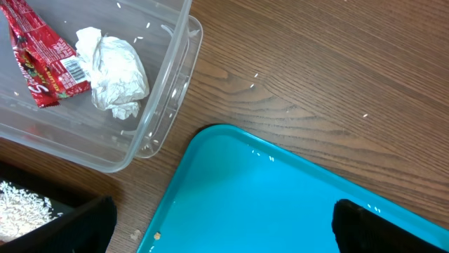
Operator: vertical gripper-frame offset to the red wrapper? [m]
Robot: 0.037 meters up
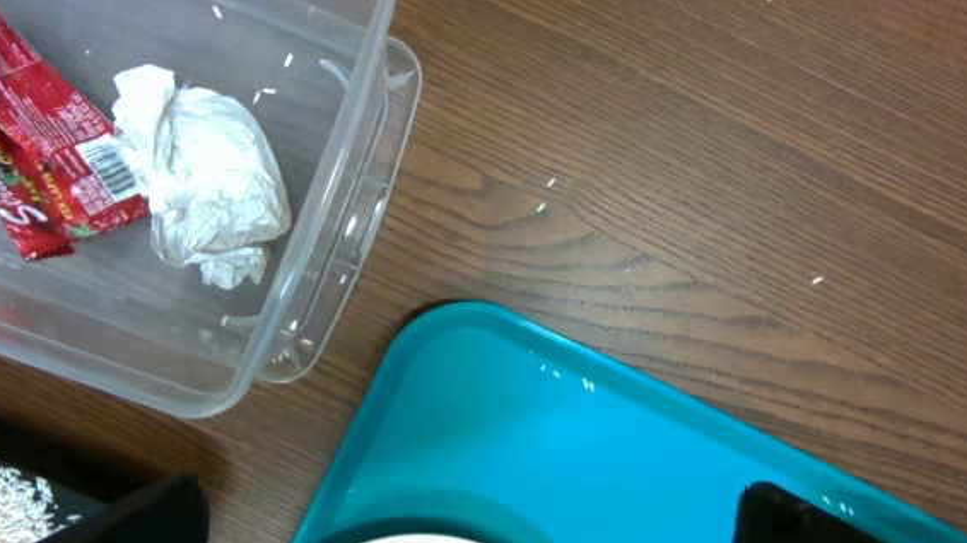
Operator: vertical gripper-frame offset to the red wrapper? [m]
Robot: 0.033 meters up
